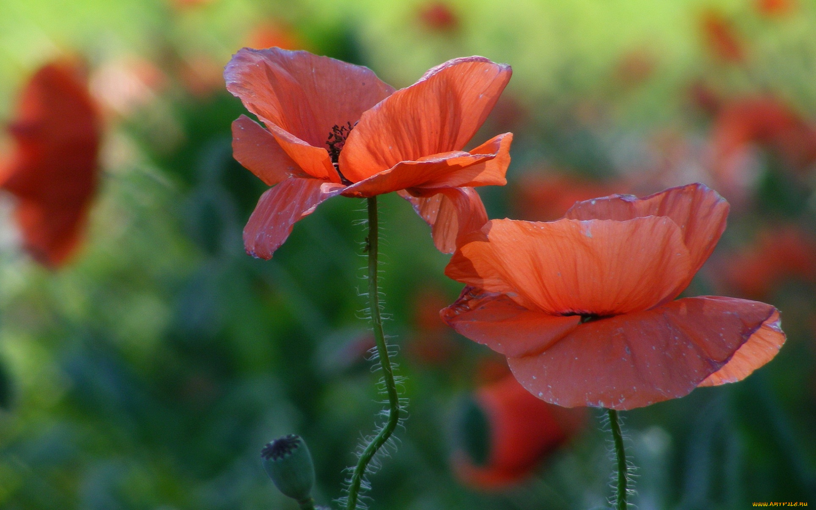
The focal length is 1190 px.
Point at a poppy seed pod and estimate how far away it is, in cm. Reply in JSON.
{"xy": [290, 466], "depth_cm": 25.9}
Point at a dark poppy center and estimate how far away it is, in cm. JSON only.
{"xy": [338, 145], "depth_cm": 29.6}
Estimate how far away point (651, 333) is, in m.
0.248
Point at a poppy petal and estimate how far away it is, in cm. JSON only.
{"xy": [642, 353], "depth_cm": 24.2}
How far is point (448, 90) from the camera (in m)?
0.272
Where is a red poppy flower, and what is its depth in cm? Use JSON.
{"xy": [609, 301], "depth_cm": 26.1}
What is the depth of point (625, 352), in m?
0.244
